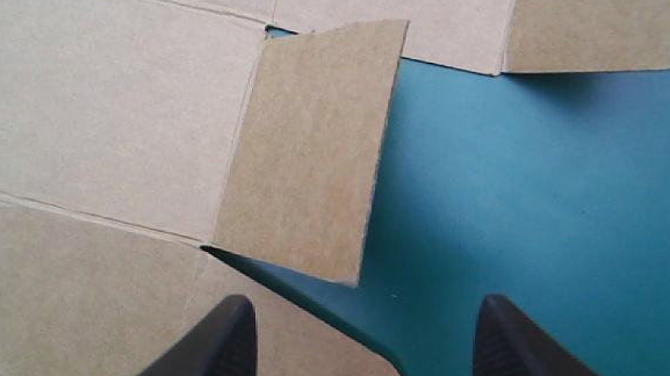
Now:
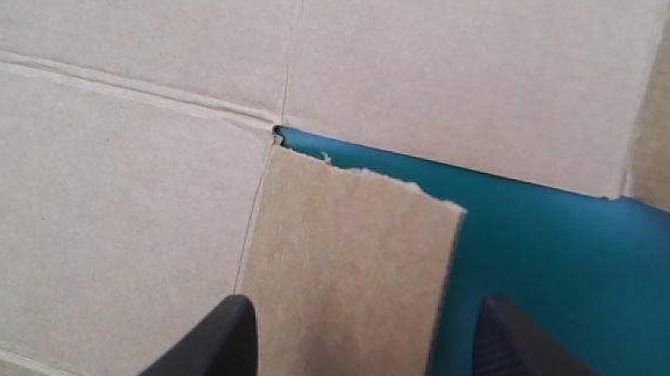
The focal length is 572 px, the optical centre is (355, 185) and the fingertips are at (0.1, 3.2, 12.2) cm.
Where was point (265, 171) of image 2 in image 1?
[258, 57]
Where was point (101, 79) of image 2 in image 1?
out of view
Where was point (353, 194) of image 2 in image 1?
[335, 39]
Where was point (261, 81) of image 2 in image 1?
out of view
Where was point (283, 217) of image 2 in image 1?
[276, 78]
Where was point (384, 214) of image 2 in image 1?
[358, 40]
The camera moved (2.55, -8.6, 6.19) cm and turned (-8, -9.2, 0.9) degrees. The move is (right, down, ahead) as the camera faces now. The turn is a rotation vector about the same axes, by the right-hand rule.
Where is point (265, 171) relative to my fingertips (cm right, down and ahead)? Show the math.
Match in image 1: (258, 57)
Lens distortion: small
Without the rotation = (258, 57) rotated by (8, 9.2, -0.9) degrees = (346, -27)
Parallax in y = -27 - 171 = -198 px
Pixels from centre = -27 - 185 = -212 px
Depth = (focal length · move down - pixels from centre · move ahead) / parallax = (572 · (-8.6) - (-212) · 6.19) / (-198) = (-4919.2 - (-1312.28)) / (-198) = -3606.92 / (-198) = 18.2 cm
Right of the camera = (x - centre x) · depth / focal length = (265 - 355) · 18.2 / 572 = -2.9 cm
Down from the camera = (y - centre y) · depth / focal length = (171 - 185) · 18.2 / 572 = -0.4 cm
Offset = (right, down, depth) - fingertips = (-2.9, -0.4, 18.2) - (0.1, 3.2, 12.2) = (-3.0, -3.6, 6.0) cm
Is that point where the fingertips would close? no
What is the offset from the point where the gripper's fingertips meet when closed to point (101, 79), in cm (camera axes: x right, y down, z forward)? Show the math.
Match in image 1: out of view, so can't triangulate
Estimated depth ≈ 19.5 cm
Right of the camera = (x - centre x) · depth / focal length = (101 - 355) · 19.5 / 572 = -8.7 cm
Down from the camera = (y - centre y) · depth / focal length = (79 - 185) · 19.5 / 572 = -3.6 cm
Offset = (right, down, depth) - fingertips = (-8.7, -3.6, 19.5) - (0.1, 3.2, 12.2) = (-8.8, -6.8, 7.3) cm
Is that point where the fingertips would close? no
